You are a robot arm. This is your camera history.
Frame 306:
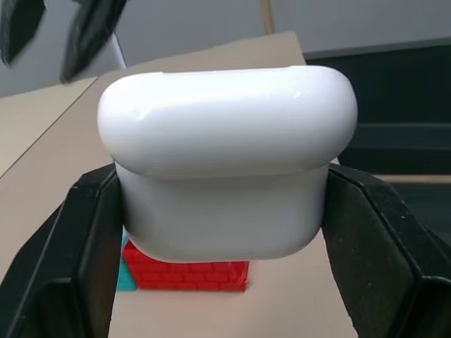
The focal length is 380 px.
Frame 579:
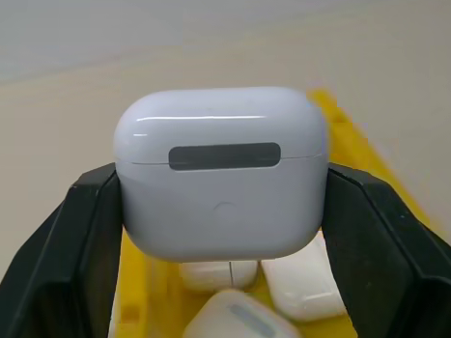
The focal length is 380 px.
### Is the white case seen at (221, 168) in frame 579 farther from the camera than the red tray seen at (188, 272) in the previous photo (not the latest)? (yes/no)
no

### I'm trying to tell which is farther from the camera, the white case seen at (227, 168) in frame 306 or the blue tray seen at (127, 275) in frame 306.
blue tray

